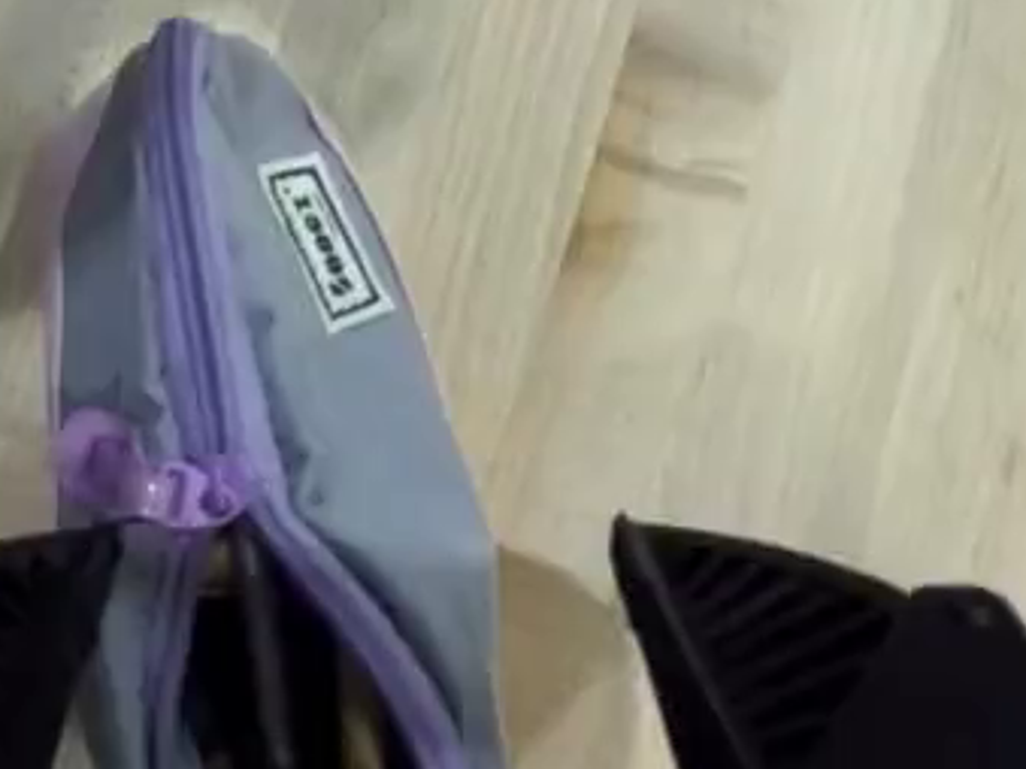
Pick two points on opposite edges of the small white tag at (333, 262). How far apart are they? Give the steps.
Real size ≈ 3.7 cm
Edges: (283, 162), (363, 322)
Size in pixels = √((363 - 283)² + (322 - 162)²) = 179 px
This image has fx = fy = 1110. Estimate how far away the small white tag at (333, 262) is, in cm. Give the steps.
Distance from the camera = focal length · real size / size in pixels = 1110 · 3.7 / 179 = 22.9 cm
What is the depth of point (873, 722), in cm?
14.9
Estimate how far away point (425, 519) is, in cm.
22.7
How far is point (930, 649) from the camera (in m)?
0.160
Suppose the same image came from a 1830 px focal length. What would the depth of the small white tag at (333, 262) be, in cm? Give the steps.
Distance from the camera = focal length · real size / size in pixels = 1830 · 3.7 / 179 = 37.8 cm
